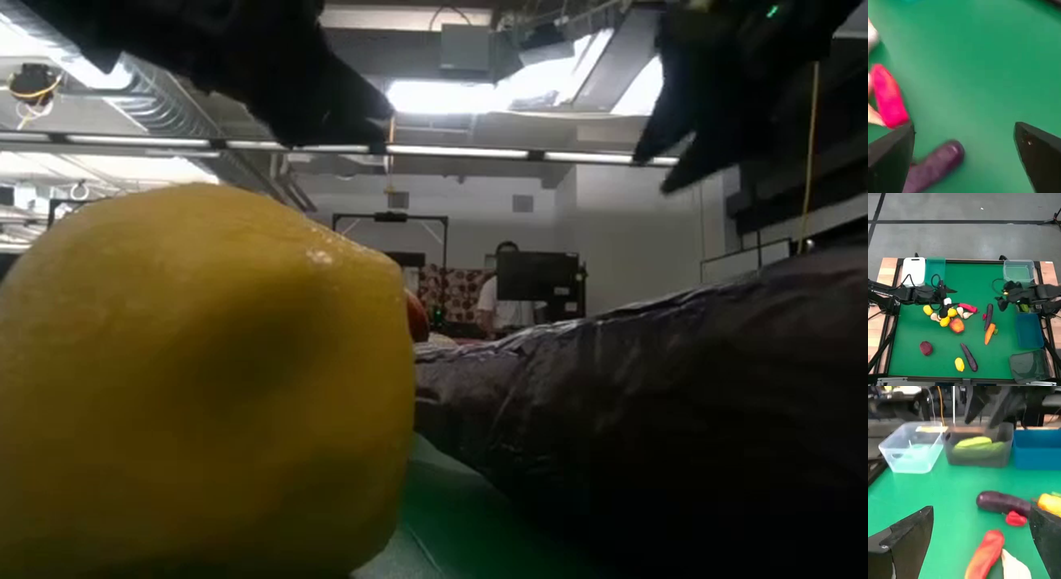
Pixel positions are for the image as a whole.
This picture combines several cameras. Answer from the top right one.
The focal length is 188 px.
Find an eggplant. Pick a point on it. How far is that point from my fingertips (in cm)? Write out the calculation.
Where the fingertips would meet: pixel (964, 130), depth ≈ 10.9 cm
Eggplant: pixel (933, 163), depth ≈ 23.3 cm
Ahead = object depth - fingertip depth = 23.3 - 10.9 = 12.4 cm
Right of the fingertips ≈ -2.6 cm
Down from the fingertips ≈ 6.2 cm
Straight-line distance = √(ahead² + right² + down²) = √(12.4² + (-2.6)² + 6.2²) = 14.1 cm
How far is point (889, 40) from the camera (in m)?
0.376
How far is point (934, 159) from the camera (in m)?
0.234
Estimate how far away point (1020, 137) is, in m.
0.101
